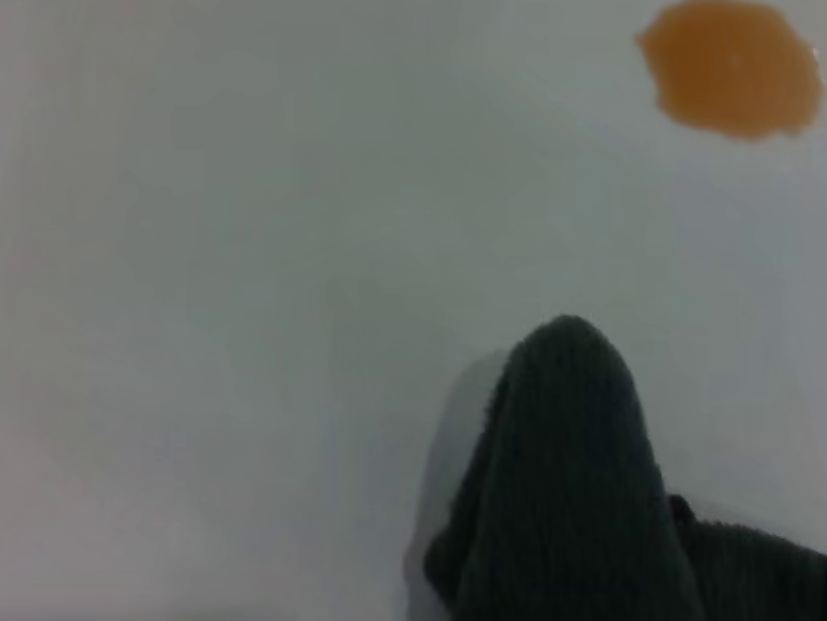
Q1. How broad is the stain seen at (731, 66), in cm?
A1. About 4.1 centimeters

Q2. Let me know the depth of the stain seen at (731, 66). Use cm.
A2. About 26.2 centimeters

